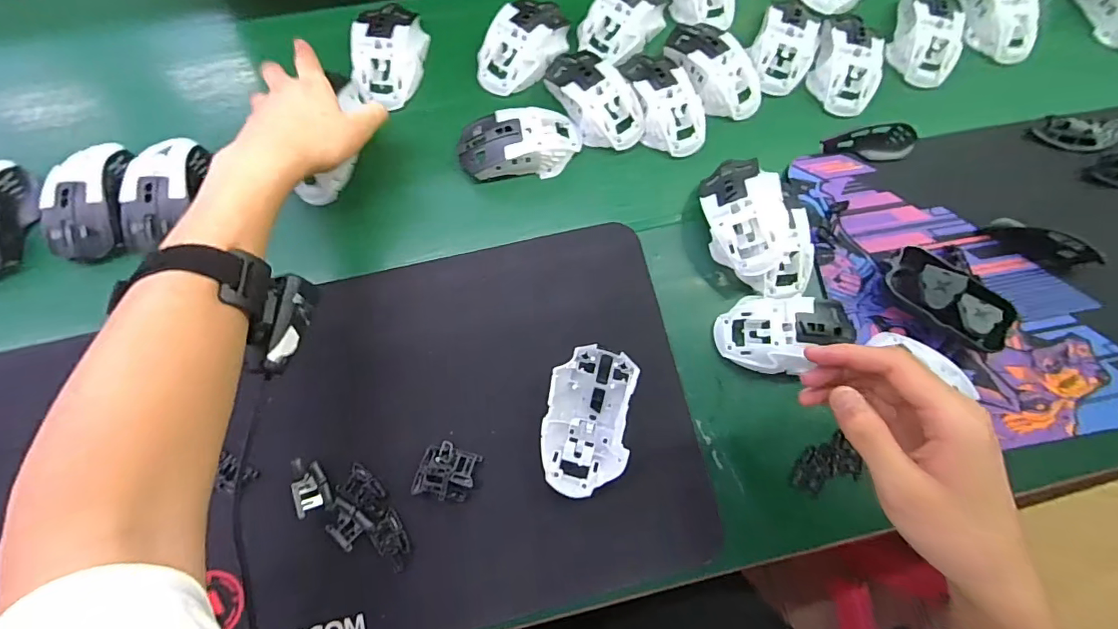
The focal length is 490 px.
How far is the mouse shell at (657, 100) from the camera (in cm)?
48.4
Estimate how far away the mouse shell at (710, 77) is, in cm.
49.5
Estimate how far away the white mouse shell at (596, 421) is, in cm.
39.9
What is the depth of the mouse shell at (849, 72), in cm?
50.0
